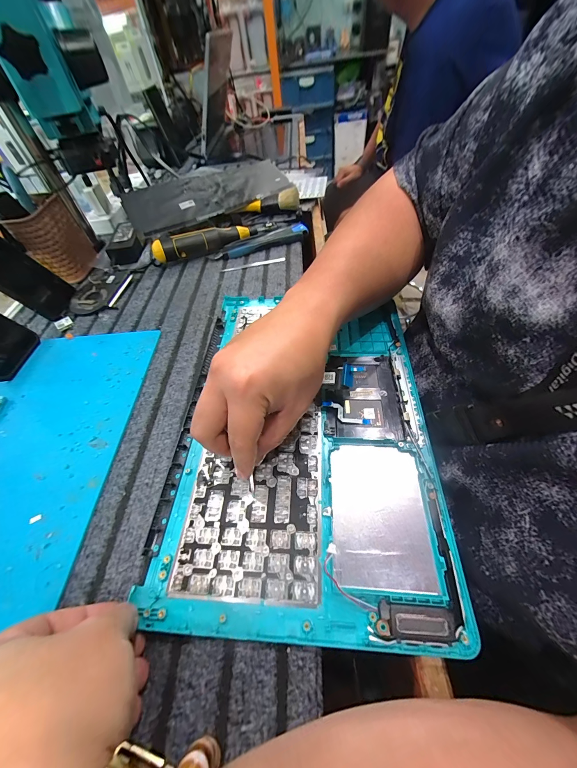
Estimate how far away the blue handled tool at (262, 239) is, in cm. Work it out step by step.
Opposite edges: (217, 255), (308, 231)
Actual size parallel to the image plane ≈ 16.1 cm
Apparent size = sqrt((308 - 217)^2 + (255 - 231)^2) = 94 px
Focal length ≈ 290 px
Depth = focal length * actual size / apparent size = 290 * 16.1 / 94 = 49.7 cm
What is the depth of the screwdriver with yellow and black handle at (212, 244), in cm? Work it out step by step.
Opposite edges: (152, 255), (260, 231)
Actual size parallel to the image plane ≈ 18.9 cm
Apparent size = sqrt((260 - 152)^2 + (255 - 231)^2) = 111 px
Depth = focal length * actual size / apparent size = 290 * 18.9 / 111 = 49.4 cm
